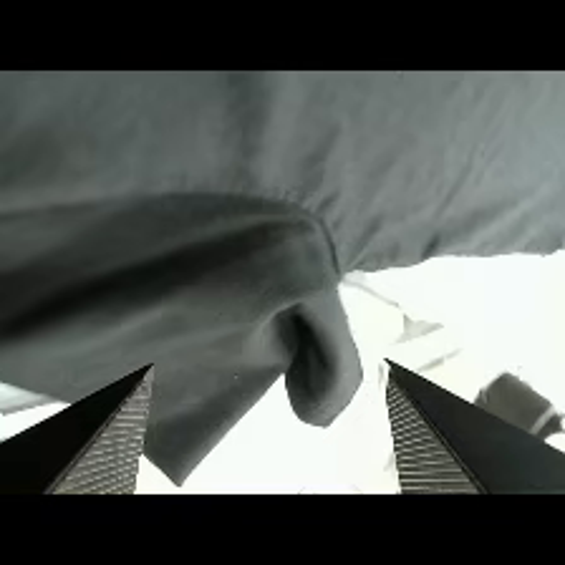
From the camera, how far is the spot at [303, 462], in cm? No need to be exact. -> Approximately 53 cm.
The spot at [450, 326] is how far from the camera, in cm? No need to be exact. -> Approximately 60 cm.
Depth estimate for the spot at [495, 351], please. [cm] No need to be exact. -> Approximately 75 cm.
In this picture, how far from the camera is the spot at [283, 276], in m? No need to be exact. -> Approximately 0.31 m.
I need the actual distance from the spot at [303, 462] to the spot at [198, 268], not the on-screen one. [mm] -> Approximately 305 mm.
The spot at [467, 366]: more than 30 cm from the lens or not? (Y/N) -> Y.
